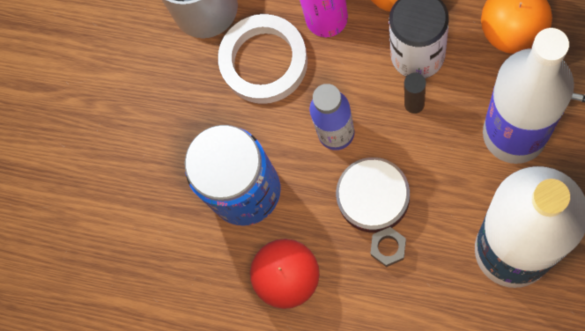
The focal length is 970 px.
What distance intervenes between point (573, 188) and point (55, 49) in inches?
27.19

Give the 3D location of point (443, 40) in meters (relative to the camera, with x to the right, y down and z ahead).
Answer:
(0.170, -0.140, 1.089)

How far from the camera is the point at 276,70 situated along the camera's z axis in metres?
1.21

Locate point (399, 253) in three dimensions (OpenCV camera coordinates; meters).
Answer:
(0.123, 0.102, 1.115)

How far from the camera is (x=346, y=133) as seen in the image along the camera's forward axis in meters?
1.12

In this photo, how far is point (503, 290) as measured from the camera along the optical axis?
3.648 feet

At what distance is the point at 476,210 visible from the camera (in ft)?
3.73

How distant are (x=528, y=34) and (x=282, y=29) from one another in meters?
0.29

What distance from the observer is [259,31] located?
1209 millimetres

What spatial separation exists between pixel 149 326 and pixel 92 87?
311mm

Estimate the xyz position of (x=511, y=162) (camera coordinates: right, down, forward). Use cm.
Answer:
(25.7, -0.4, 114.1)

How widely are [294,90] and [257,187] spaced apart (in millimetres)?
201

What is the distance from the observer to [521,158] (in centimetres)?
111.7

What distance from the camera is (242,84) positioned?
3.872 ft

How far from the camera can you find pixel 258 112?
1.20 metres

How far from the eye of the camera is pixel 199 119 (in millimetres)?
1202

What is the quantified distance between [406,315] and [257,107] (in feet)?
1.02
